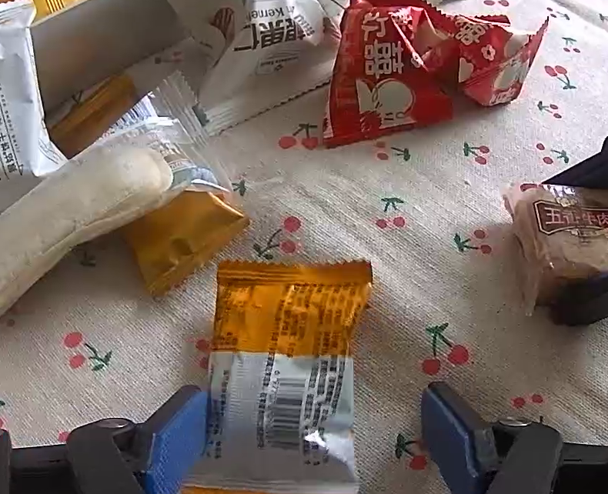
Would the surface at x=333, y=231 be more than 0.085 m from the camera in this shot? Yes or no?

yes

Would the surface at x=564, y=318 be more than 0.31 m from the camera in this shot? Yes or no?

no

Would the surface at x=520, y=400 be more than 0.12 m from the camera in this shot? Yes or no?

yes

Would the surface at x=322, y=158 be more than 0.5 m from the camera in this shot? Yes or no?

no

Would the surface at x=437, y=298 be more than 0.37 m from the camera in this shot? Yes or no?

no

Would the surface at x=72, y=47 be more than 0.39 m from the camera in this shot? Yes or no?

no

